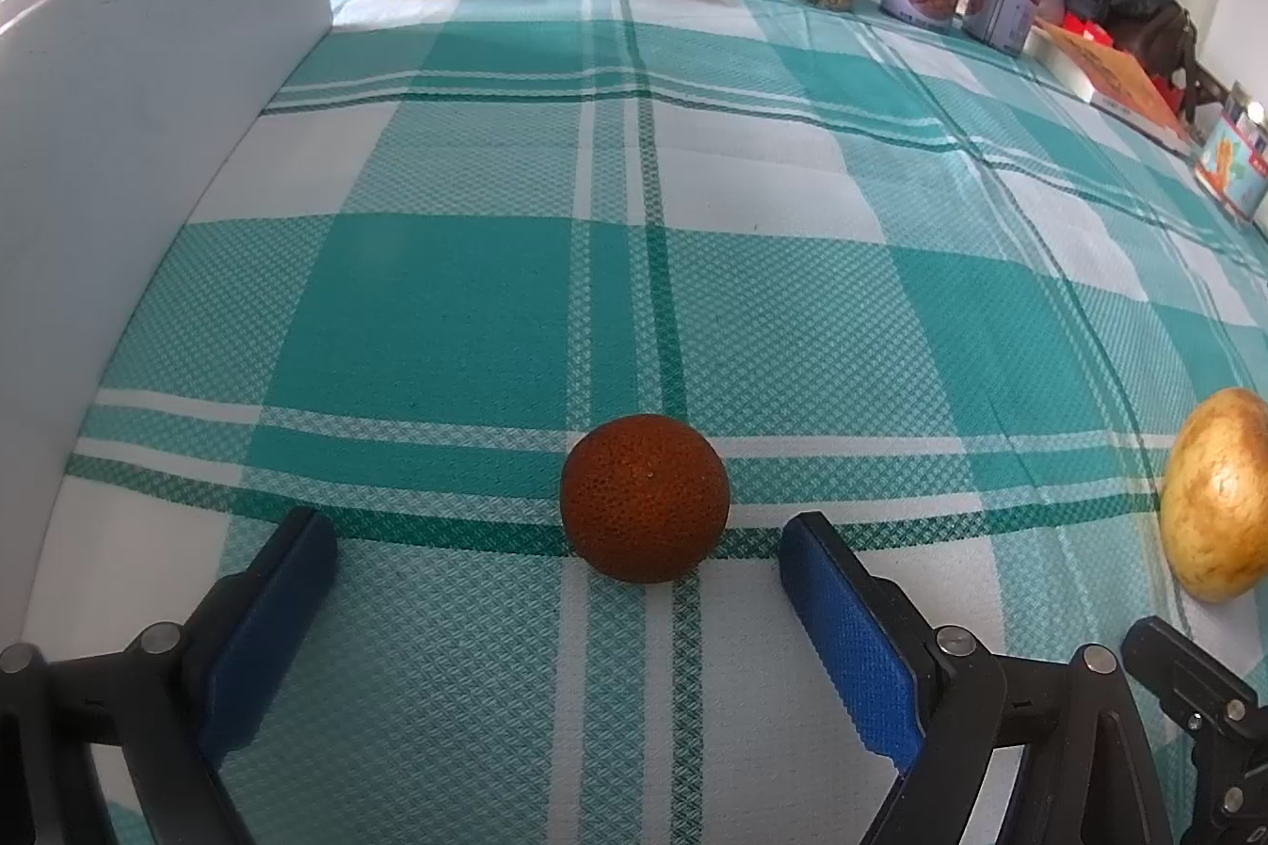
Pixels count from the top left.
### Does the small orange-red round fruit located at (645, 499) measure narrower than 2 cm?
nope

### Using the wrist camera's axes, express the position of the teal plaid cloth located at (467, 317) relative to the small orange-red round fruit located at (645, 499) as left/right, up/down and forward/back distances. (Unit: cm) No need to be exact.
4 cm to the left, then 3 cm up, then 5 cm forward

